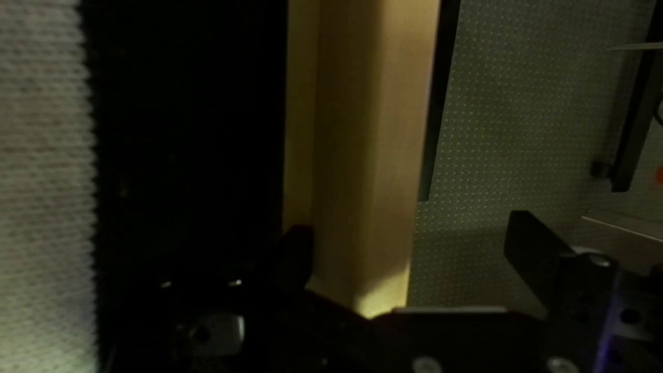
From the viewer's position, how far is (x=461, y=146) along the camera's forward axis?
0.980 m

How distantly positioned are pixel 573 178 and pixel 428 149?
55.8cm

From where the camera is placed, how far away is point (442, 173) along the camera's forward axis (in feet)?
3.219

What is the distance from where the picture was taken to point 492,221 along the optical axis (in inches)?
42.76

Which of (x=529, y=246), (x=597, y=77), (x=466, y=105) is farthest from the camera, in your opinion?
(x=597, y=77)

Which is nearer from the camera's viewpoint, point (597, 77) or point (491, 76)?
point (491, 76)

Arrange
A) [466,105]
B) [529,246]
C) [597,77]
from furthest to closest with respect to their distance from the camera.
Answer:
[597,77] → [466,105] → [529,246]

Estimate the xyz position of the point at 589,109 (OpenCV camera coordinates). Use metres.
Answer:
(0.744, -0.229, 1.108)

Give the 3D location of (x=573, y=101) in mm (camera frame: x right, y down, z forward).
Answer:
(680, -246, 1081)

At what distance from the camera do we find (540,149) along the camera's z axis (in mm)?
1082

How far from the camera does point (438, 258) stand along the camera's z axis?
104.8 centimetres

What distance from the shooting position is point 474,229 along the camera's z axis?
106.9 cm

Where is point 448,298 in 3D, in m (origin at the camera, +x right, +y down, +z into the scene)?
(0.333, 0.322, 1.101)

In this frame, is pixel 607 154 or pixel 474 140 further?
pixel 607 154

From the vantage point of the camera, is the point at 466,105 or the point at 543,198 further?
the point at 543,198

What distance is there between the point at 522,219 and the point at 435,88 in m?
0.800

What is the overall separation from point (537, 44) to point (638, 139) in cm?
49.9

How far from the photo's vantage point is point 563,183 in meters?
1.149

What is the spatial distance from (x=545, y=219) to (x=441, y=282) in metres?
0.390

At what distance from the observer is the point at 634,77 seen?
1.140 meters

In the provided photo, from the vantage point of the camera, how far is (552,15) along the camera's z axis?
98.2cm

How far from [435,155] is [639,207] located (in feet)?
2.924

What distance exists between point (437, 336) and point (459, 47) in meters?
0.935
